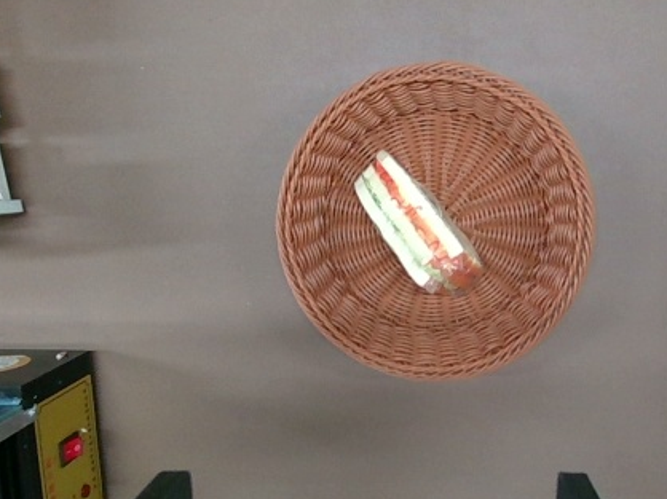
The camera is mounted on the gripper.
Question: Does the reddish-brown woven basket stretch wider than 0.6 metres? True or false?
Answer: false

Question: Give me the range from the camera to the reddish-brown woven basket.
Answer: 0.605 metres

